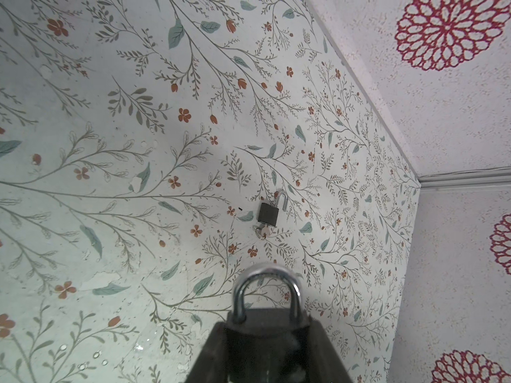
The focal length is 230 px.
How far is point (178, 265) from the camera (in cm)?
27.9
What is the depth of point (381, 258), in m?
0.589
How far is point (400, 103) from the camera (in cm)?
59.6
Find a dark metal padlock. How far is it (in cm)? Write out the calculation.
Pixel: (266, 333)
Edge pixels: (225, 327), (306, 333)
Size in pixels = √((306 - 225)² + (333 - 327)²) = 81 px
True size ≈ 3.1 cm
Depth = focal length × true size / size in pixels = 230 × 3.1 / 81 = 8.8 cm
